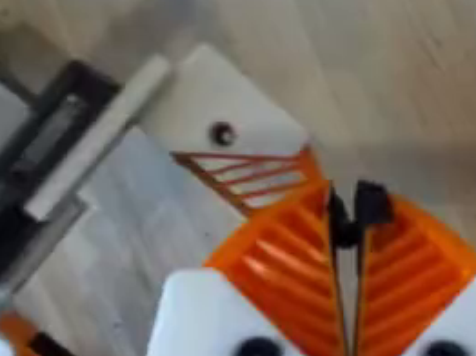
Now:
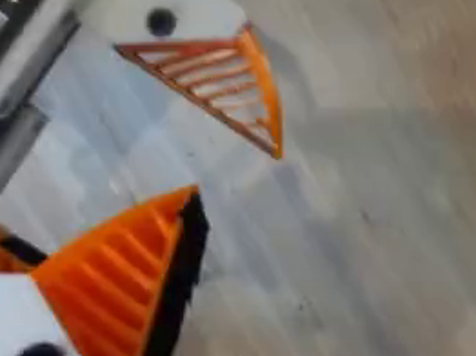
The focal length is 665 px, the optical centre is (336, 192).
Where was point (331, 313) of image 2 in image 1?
out of view
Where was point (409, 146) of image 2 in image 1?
hidden
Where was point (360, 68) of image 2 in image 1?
[382, 167]
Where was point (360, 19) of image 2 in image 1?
[388, 118]
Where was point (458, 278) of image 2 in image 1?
out of view
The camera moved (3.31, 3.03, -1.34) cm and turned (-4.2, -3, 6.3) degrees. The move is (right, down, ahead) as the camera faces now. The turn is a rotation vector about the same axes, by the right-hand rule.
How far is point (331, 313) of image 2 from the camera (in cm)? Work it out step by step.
Same point in image 1: out of view, so can't triangulate
Estimated depth ~ 45.2 cm
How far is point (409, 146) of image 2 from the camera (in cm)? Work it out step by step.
Same point in image 1: hidden, so can't triangulate
Estimated depth ~ 44.5 cm
